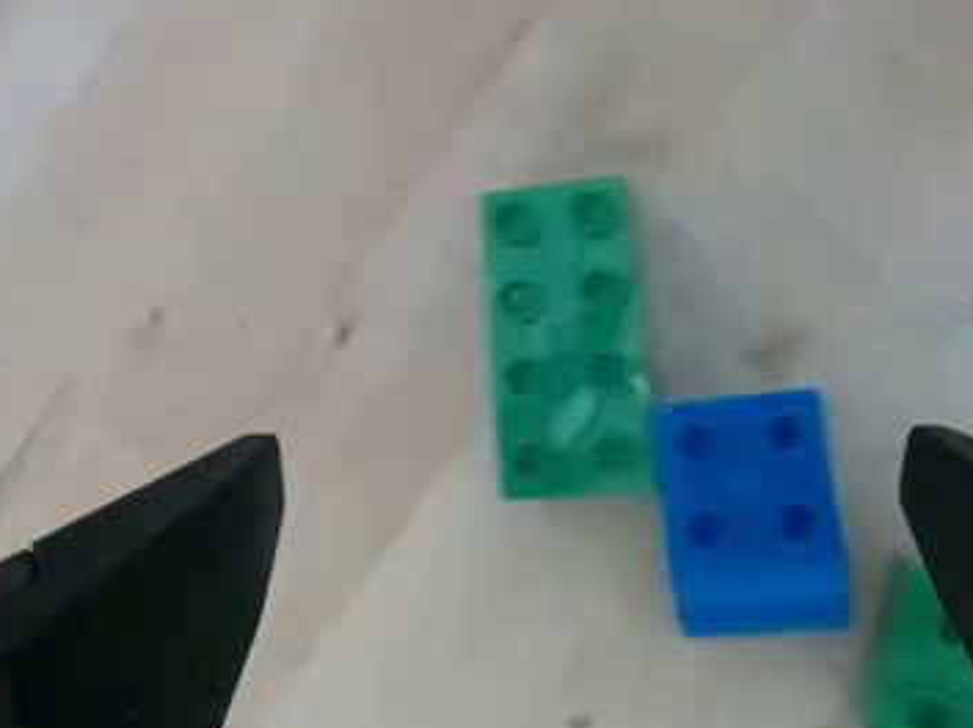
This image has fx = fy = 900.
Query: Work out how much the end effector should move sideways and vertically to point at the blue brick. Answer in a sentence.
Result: Correction is 3.4 centimetres to the right and 3.5 centimetres down.
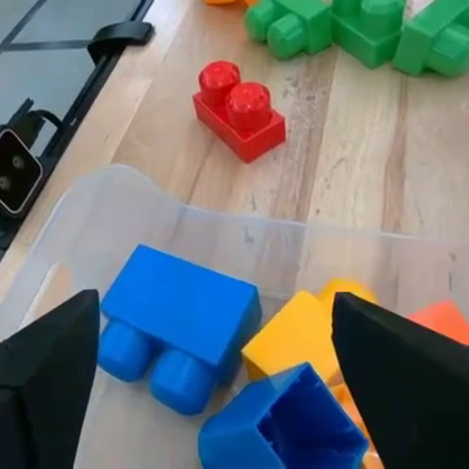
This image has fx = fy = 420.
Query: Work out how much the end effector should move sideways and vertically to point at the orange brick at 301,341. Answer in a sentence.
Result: Correction is 3.7 centimetres to the right and 3.9 centimetres down.
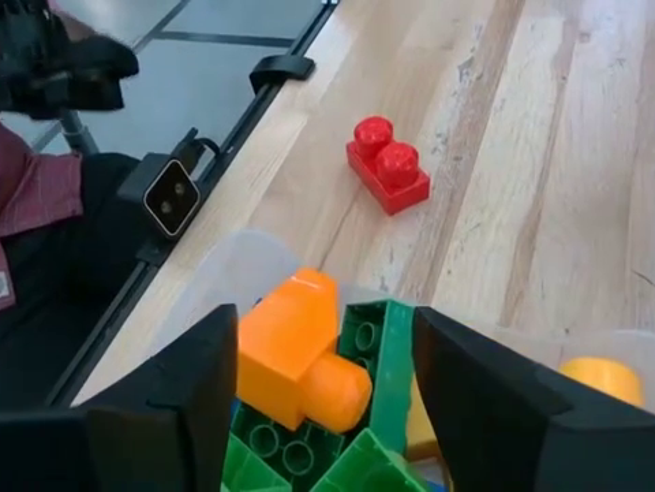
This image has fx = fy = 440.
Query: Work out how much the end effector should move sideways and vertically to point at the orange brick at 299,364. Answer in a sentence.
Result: Correction is 0.6 centimetres to the left and 4.4 centimetres down.
